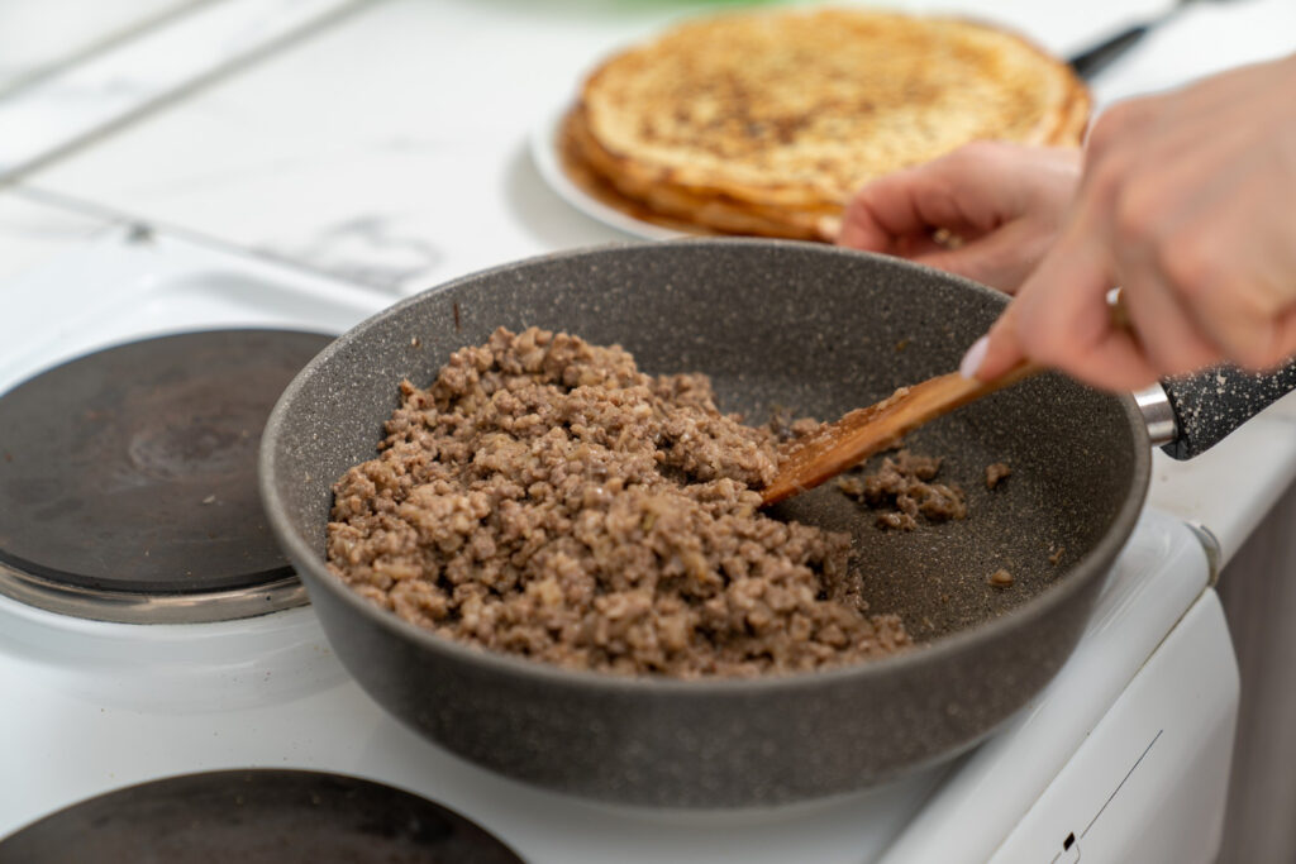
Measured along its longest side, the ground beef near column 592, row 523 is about 0.172 m.
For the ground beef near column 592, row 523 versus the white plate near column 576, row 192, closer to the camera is the ground beef.
